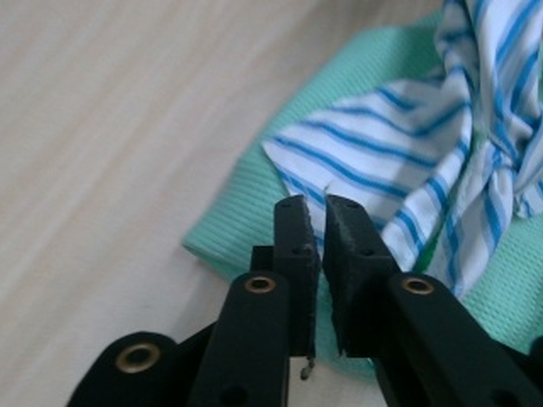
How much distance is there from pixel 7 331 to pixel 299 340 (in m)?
0.12

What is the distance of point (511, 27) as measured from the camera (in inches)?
5.15

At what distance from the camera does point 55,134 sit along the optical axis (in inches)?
6.87

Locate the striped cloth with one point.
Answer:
[433, 160]

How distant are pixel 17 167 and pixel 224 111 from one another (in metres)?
0.10

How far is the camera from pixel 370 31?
18.6cm

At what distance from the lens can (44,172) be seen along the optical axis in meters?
0.17

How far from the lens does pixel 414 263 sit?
12.5 cm

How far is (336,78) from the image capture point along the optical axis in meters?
0.17

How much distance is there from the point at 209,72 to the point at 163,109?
0.103 feet

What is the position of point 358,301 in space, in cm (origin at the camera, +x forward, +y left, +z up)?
(7.6, -1.8, -2.0)

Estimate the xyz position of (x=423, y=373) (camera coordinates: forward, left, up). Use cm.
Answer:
(5.4, -2.3, -2.5)

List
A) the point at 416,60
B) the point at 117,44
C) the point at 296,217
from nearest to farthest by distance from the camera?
1. the point at 296,217
2. the point at 416,60
3. the point at 117,44

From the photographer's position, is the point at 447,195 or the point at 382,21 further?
the point at 382,21

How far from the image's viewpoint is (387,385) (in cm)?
6.8

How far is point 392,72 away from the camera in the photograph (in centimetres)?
17.3

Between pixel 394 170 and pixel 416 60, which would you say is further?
pixel 416 60

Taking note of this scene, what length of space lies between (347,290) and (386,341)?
12 mm
